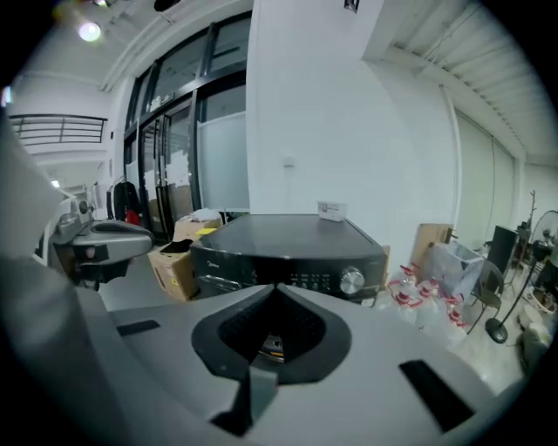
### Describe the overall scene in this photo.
This is a wide fisheye view of a bright indoor room with white walls and tall dark-framed glass doors and windows on the left. A black boxy appliance with a knob on its front sits in the middle, with the gripper in front of it. Boxes, plastic bags, a chair and a standing fan are spread around the sides of the room.

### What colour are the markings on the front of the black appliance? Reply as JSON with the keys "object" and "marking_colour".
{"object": "black appliance", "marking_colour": "white"}

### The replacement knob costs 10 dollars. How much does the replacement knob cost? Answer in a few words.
10 dollars

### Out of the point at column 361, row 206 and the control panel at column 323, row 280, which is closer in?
The control panel at column 323, row 280 is closest.

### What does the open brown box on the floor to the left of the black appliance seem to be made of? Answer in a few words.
Cardboard

